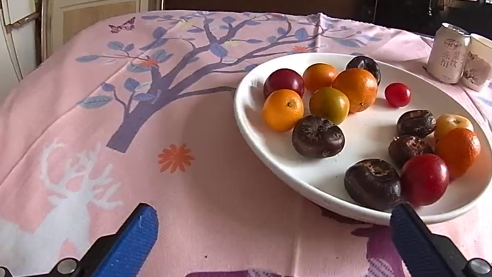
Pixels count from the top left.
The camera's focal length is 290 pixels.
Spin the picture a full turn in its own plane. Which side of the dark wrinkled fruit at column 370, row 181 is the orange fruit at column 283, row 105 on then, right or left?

left

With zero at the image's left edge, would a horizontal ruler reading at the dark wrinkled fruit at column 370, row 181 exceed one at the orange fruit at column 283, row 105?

yes

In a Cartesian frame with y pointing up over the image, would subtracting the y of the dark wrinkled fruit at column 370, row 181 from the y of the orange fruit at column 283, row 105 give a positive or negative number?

positive

